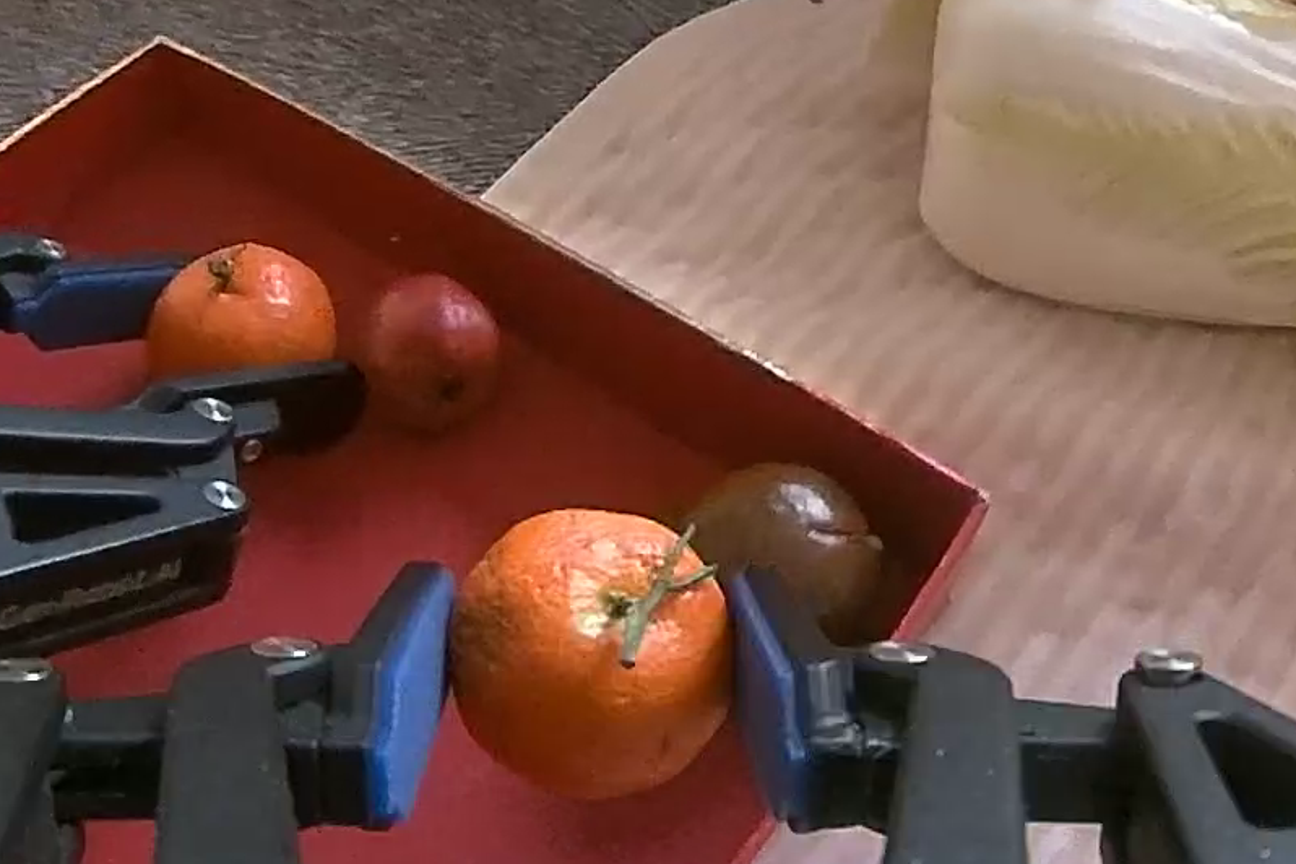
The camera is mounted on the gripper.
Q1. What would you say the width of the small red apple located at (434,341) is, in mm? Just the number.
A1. 30

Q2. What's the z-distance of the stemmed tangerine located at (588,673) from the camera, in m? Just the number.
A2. 0.130

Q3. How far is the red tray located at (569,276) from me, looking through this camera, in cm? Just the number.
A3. 24.8

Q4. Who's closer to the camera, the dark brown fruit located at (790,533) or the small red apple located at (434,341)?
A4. dark brown fruit

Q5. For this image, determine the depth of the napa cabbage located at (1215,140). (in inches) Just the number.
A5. 9.0

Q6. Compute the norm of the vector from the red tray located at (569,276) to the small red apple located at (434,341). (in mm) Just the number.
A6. 30

